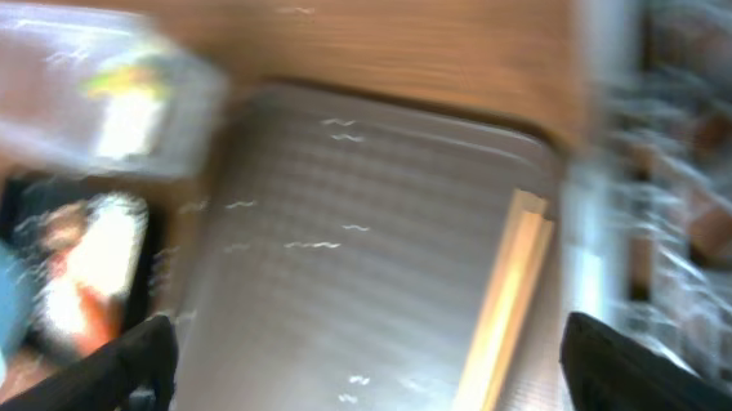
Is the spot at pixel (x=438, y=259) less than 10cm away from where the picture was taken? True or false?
false

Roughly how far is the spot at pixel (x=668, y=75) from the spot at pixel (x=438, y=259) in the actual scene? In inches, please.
roughly 7.1in

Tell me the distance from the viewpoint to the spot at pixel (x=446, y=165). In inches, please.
roughly 11.8in

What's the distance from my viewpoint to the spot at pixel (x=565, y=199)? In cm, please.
roughly 26.0cm

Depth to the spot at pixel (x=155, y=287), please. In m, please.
roughly 0.419m

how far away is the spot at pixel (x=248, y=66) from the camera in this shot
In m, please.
roughly 0.401m

